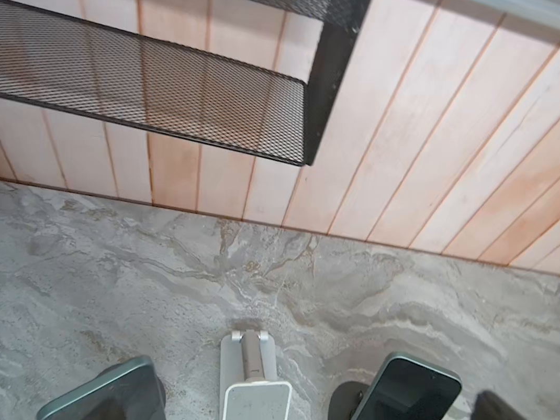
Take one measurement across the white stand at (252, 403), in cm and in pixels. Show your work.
True size ≈ 6.8 cm
Endpoints: (220, 403), (289, 404)
Apparent size = √((289 - 220)² + (404 - 403)²) = 69 px
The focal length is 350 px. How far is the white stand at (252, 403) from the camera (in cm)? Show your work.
Distance = focal length · true size / apparent size = 350 · 6.8 / 69 = 34.5 cm
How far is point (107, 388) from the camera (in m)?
0.23
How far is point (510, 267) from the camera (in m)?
0.65
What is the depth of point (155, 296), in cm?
44.7
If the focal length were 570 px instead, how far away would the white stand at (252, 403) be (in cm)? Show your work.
Distance = focal length · true size / apparent size = 570 · 6.8 / 69 = 56.2 cm
